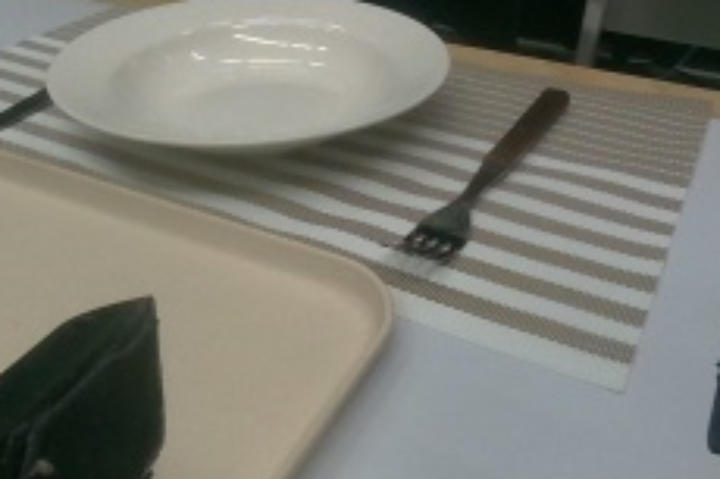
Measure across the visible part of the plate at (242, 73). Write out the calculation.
True size ≈ 20.4 cm
Edges: (52, 89), (445, 57)
Size in the image = √((445 - 52)² + (89 - 57)²) = 394 px
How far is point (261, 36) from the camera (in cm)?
43.4
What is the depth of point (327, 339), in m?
0.246
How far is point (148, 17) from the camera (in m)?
0.421
